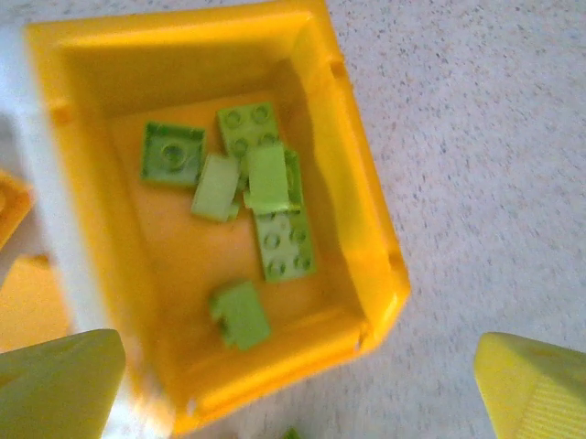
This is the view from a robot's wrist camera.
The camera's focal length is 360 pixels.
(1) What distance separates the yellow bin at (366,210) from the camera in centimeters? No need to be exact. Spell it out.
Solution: sixteen centimetres
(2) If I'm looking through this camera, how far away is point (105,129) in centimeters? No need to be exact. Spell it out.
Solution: eighteen centimetres
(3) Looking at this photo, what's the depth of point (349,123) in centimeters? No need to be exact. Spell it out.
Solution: sixteen centimetres
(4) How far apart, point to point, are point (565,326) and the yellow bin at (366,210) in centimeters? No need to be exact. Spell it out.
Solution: twenty-four centimetres
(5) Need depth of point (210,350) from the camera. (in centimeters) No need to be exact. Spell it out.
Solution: twenty centimetres
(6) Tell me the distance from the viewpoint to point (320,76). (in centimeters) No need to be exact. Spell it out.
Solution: sixteen centimetres
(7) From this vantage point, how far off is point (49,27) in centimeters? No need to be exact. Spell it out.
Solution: thirteen centimetres
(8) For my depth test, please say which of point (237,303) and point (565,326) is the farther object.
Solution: point (565,326)
